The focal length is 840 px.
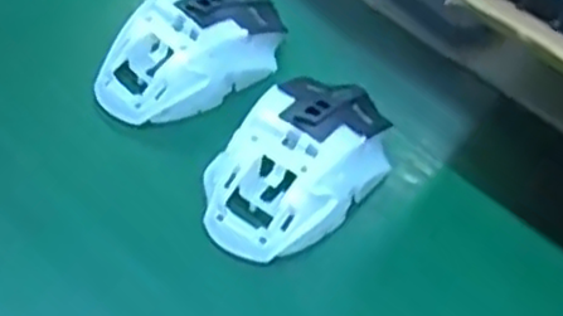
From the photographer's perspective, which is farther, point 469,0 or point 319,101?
point 319,101

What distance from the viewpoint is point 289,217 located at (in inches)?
15.27

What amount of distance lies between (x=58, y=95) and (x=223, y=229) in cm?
56.6

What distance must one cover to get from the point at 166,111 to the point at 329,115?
8.6 centimetres

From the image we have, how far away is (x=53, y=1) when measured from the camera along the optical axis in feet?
2.679

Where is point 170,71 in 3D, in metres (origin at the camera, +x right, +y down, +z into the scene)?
(-0.058, -0.045, 0.434)

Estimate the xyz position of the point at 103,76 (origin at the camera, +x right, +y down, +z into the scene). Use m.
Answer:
(-0.094, -0.043, 0.438)

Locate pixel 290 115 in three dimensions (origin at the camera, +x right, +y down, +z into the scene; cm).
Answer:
(0.4, -2.1, 40.6)

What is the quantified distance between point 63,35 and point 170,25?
18.31 inches

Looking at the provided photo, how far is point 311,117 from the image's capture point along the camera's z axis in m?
0.405

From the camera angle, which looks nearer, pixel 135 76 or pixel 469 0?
pixel 469 0

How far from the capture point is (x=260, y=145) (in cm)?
39.7

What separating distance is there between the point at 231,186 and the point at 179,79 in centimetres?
7.3

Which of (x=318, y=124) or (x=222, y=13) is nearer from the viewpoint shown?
(x=318, y=124)

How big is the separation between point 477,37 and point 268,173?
0.562ft

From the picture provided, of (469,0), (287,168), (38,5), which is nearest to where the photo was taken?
(469,0)

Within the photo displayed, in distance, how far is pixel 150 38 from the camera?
444 mm

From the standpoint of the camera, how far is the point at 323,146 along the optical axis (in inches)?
15.64

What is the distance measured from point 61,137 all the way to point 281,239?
2.092 feet

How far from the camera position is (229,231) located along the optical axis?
1.291 feet

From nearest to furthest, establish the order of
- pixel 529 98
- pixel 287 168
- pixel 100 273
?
pixel 287 168 → pixel 529 98 → pixel 100 273

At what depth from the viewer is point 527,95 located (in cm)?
49.4

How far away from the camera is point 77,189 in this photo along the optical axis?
1.009m
